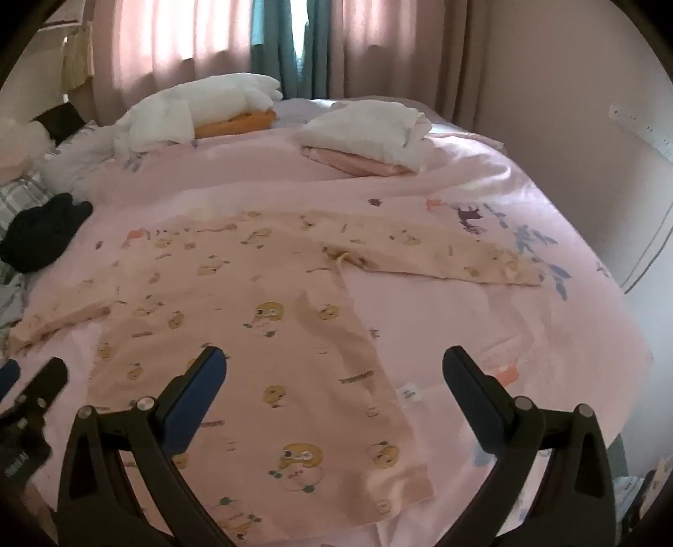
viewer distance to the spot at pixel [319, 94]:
1043 mm
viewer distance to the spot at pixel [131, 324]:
246 mm
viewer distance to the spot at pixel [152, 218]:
425 mm
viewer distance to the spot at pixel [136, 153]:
499 mm
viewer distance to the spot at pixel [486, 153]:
595 mm
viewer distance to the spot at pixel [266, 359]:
237 mm
